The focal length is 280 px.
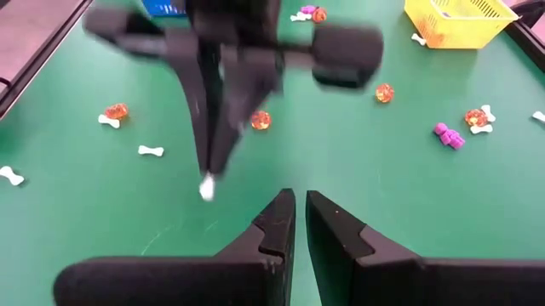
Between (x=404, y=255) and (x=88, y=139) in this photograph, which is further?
(x=88, y=139)

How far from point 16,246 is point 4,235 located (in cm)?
1.8

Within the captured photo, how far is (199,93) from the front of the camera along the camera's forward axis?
0.588 ft

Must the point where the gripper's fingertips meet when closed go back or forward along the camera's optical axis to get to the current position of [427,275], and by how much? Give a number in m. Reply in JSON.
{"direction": "back", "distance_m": 0.072}

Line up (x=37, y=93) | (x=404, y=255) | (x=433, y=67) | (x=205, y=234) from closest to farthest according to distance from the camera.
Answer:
(x=404, y=255)
(x=205, y=234)
(x=37, y=93)
(x=433, y=67)

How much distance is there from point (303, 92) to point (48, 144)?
0.977 ft

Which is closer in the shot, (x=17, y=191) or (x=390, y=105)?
(x=17, y=191)

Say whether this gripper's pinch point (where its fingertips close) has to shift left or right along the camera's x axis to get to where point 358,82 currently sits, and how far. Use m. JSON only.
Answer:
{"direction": "right", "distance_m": 0.042}

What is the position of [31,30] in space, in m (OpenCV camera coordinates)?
(-0.368, -0.185, 0.410)

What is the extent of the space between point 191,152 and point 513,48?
21.40 inches

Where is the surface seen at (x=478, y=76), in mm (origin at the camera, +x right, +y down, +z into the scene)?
(299, -113, 405)

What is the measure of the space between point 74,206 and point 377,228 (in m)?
0.28

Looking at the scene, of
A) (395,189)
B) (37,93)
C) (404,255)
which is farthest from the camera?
(37,93)

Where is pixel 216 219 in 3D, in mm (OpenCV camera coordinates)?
(-55, 61, 252)

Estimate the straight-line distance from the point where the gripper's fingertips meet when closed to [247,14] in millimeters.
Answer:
121

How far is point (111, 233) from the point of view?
0.24 metres

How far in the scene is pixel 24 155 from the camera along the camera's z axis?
0.28 m

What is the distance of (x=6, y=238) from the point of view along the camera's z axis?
9.12 inches

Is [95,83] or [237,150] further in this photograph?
[95,83]

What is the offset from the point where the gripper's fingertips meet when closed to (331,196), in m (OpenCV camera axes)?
(0.044, 0.024, 0.164)

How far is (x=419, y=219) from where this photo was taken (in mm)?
262

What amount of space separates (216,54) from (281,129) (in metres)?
0.15

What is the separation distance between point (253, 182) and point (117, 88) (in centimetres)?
22.4

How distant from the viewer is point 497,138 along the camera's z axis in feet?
1.09

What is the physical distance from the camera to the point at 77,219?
0.24 metres

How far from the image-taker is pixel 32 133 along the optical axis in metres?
0.30

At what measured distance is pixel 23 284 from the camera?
21.2 centimetres
